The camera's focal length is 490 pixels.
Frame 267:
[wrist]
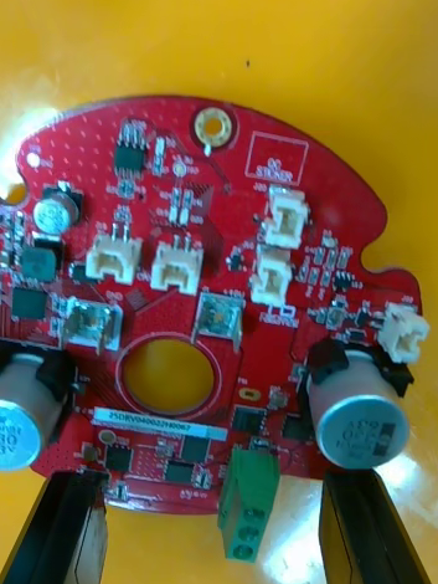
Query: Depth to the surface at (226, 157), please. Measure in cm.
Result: The surface at (226, 157) is at a depth of 8.0 centimeters.
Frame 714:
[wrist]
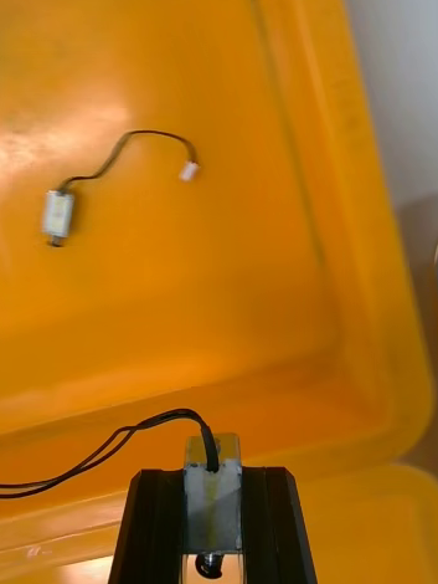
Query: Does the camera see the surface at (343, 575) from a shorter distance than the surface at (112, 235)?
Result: Nope
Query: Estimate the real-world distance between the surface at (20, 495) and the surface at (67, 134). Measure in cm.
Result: The surface at (20, 495) and the surface at (67, 134) sit about 16.5 centimeters from each other.
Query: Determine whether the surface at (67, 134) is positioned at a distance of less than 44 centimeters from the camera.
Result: Yep
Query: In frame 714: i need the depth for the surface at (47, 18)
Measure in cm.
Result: The surface at (47, 18) lies at roughly 21.1 centimeters from the camera.
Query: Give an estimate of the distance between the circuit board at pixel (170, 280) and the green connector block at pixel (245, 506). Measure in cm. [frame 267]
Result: Between the circuit board at pixel (170, 280) and the green connector block at pixel (245, 506), the distance is 4.6 centimeters.
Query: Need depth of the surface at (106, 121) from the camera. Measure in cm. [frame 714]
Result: Looking through the camera, the surface at (106, 121) is about 22.3 centimeters away.
